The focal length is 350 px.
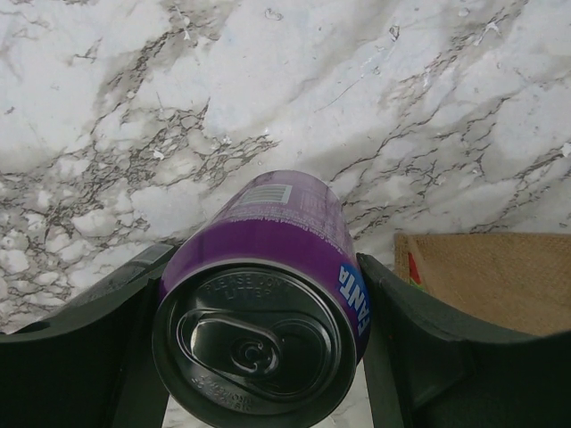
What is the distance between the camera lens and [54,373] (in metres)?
0.06

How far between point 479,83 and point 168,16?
0.694 feet

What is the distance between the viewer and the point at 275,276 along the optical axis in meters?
0.09

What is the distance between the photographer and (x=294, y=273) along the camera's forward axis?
9.0 cm

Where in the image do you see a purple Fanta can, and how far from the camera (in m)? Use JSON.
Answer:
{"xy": [268, 224], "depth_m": 0.101}

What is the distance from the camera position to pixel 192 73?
0.24 meters

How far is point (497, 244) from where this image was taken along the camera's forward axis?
0.729 ft

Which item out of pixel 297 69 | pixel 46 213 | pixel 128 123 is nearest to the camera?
pixel 297 69

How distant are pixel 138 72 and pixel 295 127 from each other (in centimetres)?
12.1

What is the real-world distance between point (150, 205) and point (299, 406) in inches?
8.54

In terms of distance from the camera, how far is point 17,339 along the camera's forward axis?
0.202 feet

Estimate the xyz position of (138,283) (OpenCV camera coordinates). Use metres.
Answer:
(-0.046, 0.020, 0.106)

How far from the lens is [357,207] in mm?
250

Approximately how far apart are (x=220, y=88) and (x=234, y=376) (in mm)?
202

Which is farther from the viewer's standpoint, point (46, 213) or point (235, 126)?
point (46, 213)

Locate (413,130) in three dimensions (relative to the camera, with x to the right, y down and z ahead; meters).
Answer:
(0.083, -0.059, 0.232)

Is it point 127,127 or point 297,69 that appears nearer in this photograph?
point 297,69

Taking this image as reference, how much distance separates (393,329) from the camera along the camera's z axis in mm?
96
